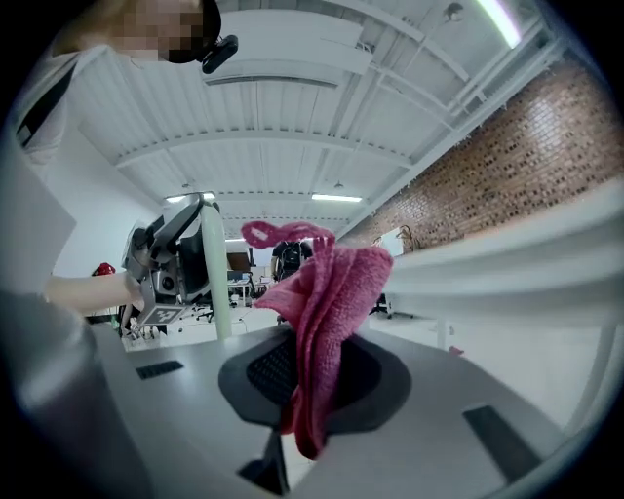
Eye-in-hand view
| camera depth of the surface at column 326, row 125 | 1.83 metres |
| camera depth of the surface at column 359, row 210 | 4.58 metres |
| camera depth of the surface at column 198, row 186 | 2.79 metres |
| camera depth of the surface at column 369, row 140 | 2.10 metres |
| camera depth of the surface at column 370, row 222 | 3.96 metres |
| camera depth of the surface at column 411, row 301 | 0.32 metres |
